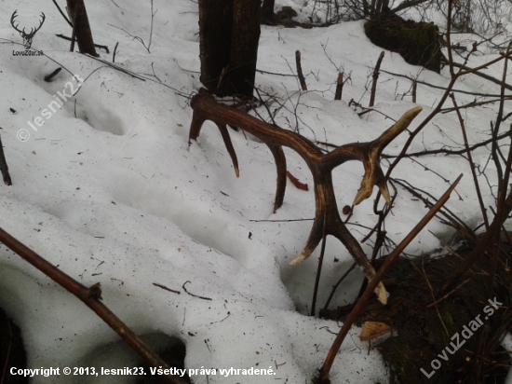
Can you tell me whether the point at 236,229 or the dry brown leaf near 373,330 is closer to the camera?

The dry brown leaf near 373,330.

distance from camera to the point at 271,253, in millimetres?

1529 millimetres.

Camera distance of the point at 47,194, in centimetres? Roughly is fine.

141 centimetres.

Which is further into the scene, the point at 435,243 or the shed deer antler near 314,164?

The point at 435,243.

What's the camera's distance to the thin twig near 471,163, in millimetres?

1319 millimetres.

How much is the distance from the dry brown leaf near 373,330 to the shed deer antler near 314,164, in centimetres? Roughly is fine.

48 centimetres.

